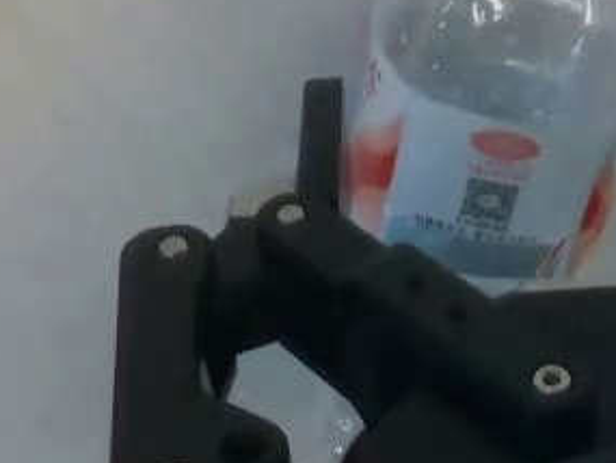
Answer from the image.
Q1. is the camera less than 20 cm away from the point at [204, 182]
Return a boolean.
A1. false

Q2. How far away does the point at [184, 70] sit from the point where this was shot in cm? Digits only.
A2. 33.5

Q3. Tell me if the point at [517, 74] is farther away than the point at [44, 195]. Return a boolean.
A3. false

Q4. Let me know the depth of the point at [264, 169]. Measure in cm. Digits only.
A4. 35.8

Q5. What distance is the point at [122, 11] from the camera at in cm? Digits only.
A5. 32.2

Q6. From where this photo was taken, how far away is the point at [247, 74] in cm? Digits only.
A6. 33.5

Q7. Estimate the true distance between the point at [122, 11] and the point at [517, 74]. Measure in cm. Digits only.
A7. 10.9

